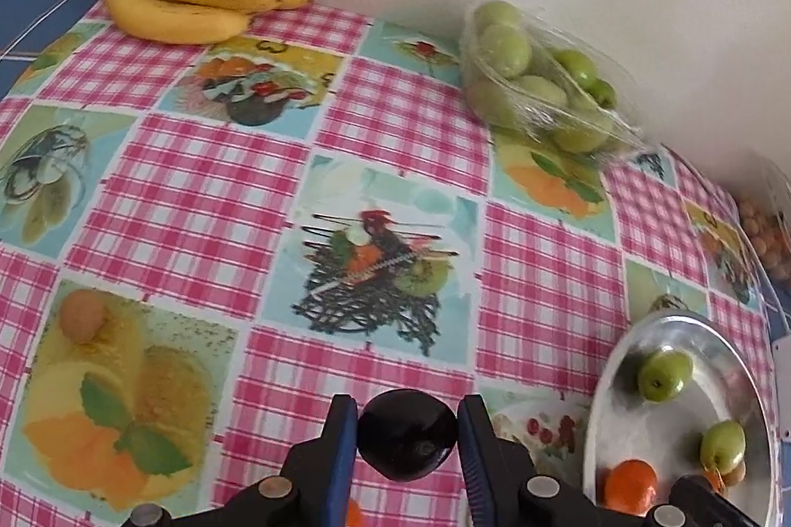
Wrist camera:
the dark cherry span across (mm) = 28
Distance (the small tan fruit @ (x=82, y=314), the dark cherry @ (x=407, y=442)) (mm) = 172
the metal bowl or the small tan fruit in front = small tan fruit
